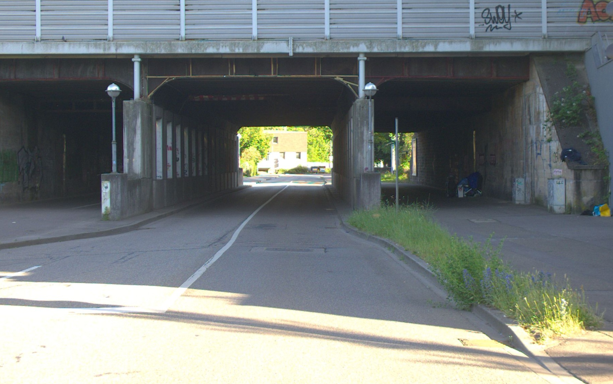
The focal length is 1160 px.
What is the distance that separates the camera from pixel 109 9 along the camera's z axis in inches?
1581

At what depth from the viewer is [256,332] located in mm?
11454

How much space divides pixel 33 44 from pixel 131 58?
3.60 m

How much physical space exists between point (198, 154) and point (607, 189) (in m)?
23.9

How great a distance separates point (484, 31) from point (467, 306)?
2726 cm

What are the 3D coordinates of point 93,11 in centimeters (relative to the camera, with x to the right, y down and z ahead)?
(-740, -620, 4018)

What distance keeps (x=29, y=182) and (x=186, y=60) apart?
32.9ft

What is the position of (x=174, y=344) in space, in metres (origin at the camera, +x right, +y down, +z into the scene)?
(-1.19, 1.37, 10.45)

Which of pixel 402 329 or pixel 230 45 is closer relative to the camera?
pixel 402 329

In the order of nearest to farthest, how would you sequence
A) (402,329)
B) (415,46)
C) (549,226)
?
(402,329)
(549,226)
(415,46)

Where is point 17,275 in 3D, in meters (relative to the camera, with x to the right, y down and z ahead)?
(-4.53, 1.30, 18.13)

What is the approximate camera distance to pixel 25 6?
132ft

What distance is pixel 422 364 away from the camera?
9.72 m

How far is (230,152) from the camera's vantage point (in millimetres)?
71129

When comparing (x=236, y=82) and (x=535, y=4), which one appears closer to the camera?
(x=535, y=4)

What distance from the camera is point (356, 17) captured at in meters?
40.0

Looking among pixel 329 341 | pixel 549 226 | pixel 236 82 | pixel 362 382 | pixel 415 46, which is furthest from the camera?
pixel 236 82

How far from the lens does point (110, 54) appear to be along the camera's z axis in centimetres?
4125

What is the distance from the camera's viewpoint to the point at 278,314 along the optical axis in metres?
12.8

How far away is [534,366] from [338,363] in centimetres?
173

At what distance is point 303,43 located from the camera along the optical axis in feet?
131

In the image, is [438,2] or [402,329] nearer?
[402,329]

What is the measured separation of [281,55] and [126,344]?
31.5 metres
